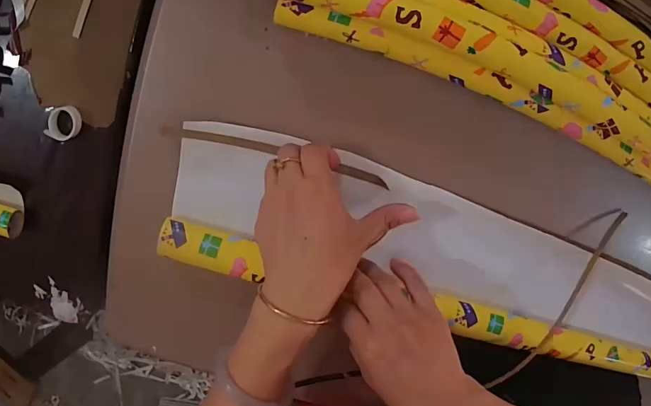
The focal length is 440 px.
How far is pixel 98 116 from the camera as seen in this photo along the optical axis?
1.123ft

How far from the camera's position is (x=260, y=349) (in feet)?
0.909

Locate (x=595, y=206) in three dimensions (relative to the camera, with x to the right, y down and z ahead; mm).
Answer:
(253, -3, 352)

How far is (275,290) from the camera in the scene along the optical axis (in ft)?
0.925

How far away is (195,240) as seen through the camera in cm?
34.6

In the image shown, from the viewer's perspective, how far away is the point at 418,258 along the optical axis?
37.4cm

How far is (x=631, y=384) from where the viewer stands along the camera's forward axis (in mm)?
374

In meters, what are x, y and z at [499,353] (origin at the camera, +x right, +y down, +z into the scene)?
(0.168, 0.139, 0.373)

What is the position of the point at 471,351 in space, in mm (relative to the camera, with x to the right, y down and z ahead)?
(134, 131, 363)

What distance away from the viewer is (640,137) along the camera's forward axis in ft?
0.944

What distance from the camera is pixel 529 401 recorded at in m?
0.401

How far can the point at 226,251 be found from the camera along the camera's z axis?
0.349 meters
